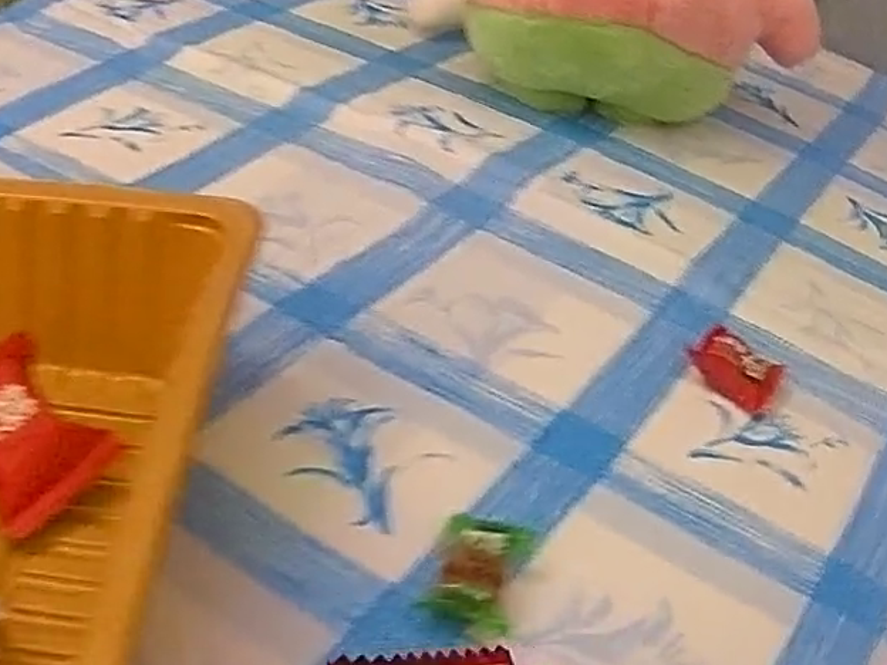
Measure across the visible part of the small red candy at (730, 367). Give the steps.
True size ≈ 4.1 cm
Edge pixels: (695, 342), (776, 400)
Apparent size = sqrt((776 - 695)^2 + (400 - 342)^2) = 100 px
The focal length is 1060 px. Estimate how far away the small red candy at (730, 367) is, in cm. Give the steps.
Depth = focal length * true size / apparent size = 1060 * 4.1 / 100 = 43.5 cm
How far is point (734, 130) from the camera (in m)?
0.601
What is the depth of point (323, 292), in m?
0.435
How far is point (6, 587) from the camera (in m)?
0.307
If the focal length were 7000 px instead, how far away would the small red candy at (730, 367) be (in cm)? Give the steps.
Depth = focal length * true size / apparent size = 7000 * 4.1 / 100 = 287.0 cm
